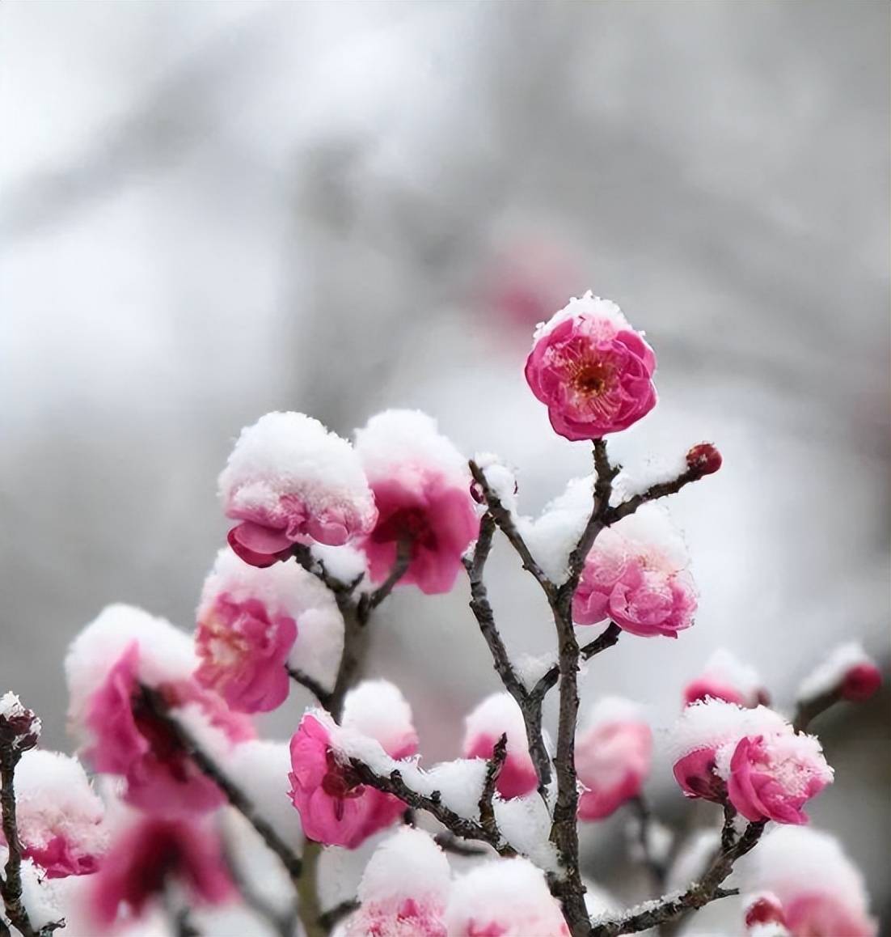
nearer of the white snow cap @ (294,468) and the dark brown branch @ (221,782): The white snow cap
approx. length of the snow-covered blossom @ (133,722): 40 millimeters
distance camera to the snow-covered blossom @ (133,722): 284 millimeters
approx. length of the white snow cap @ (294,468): 22 millimeters
